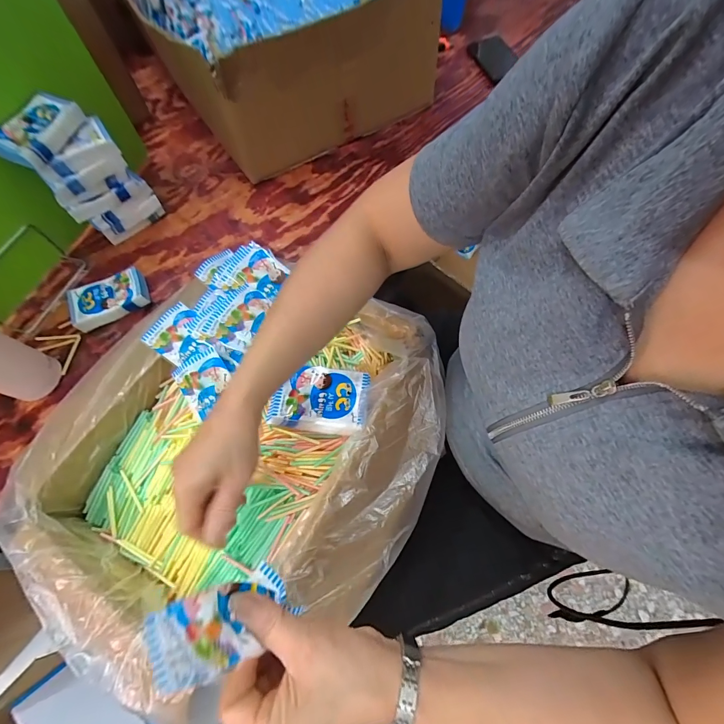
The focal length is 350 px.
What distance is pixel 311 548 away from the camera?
0.336m

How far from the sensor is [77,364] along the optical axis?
52.3 centimetres

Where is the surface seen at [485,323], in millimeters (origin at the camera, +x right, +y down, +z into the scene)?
(92, -29, 262)

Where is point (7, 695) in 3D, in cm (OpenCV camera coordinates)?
(-50.0, 47.2, 49.8)

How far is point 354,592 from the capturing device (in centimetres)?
33.6

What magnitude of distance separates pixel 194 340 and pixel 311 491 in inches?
9.23

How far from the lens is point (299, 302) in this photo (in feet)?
1.021

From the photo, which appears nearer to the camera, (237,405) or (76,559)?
(237,405)

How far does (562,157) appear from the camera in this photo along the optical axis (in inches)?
7.46

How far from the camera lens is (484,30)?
88.3cm

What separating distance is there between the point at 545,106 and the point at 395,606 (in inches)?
20.32

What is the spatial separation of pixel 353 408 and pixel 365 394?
28mm

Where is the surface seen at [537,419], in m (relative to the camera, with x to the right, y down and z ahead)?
(0.115, 0.038, 0.232)

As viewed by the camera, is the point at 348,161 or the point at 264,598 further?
the point at 348,161

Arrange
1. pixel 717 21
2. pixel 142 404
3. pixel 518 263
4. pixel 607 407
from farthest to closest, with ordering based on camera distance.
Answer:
pixel 142 404 > pixel 518 263 > pixel 607 407 > pixel 717 21

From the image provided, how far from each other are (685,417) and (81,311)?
697 mm

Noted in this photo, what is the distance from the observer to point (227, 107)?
575mm

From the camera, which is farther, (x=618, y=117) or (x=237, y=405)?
(x=237, y=405)

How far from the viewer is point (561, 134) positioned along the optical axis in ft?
0.601

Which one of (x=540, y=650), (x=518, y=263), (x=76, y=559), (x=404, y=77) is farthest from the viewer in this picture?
(x=404, y=77)

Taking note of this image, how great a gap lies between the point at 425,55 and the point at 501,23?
1.359 feet

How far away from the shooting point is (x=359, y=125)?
71.9 cm

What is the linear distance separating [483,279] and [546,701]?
28.5cm
